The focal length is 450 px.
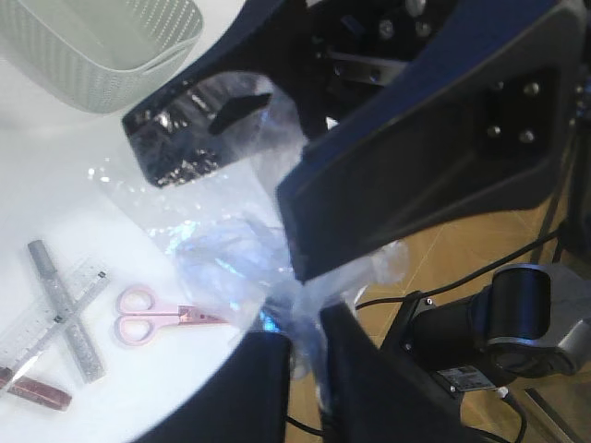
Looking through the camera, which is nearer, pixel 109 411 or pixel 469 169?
pixel 469 169

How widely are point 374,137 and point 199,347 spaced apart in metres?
0.39

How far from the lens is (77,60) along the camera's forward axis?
406 millimetres

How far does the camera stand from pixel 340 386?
0.254ft

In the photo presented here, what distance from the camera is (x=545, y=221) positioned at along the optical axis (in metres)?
2.17

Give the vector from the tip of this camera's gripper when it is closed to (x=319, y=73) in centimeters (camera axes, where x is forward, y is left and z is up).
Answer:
(3.8, -0.6, 7.8)

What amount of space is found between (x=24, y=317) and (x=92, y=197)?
0.410 ft

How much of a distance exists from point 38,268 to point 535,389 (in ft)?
6.75

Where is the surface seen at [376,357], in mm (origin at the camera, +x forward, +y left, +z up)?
(87, -15, -29)

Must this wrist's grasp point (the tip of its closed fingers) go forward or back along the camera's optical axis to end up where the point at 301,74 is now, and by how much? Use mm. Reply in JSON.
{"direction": "forward", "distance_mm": 36}

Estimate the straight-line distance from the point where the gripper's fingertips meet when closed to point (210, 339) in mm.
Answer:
350

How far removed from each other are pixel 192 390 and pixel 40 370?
0.13 meters

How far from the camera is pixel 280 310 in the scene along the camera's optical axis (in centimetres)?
10.6

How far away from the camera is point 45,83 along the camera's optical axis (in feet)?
1.54

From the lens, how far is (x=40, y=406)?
360mm

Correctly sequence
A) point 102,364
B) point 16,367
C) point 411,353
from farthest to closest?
point 411,353, point 102,364, point 16,367

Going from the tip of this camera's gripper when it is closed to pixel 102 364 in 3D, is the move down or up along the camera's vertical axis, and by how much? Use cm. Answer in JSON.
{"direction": "down", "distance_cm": 10.3}

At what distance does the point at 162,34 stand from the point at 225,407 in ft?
1.76

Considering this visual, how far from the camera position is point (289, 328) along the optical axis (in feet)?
0.32

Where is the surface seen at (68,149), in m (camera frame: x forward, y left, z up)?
(0.454, 0.225, 0.057)

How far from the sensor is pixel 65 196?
17.10 inches

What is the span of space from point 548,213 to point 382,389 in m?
2.45

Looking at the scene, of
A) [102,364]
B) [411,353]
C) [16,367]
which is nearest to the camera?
[16,367]

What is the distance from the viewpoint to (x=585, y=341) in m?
0.40

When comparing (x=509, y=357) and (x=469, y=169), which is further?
(x=509, y=357)

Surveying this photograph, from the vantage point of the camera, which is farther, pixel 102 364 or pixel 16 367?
pixel 102 364

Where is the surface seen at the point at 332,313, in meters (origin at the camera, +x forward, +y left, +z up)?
(0.105, -0.008, -0.025)
